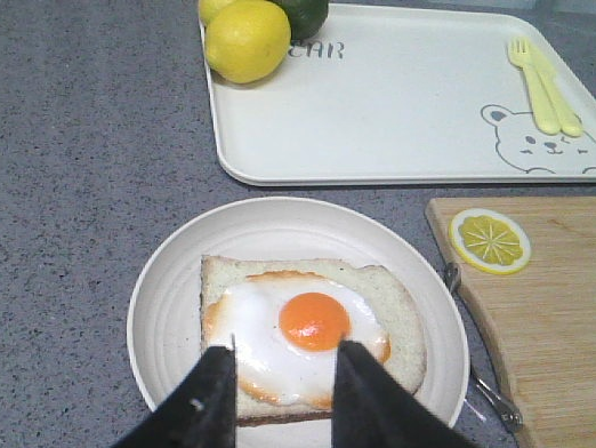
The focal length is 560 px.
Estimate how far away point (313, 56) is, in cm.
55.2
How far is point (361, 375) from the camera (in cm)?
10.2
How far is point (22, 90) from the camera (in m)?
0.460
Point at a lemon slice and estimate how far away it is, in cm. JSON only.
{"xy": [485, 237], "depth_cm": 40.3}
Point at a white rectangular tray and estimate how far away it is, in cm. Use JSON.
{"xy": [402, 96], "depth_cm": 53.2}
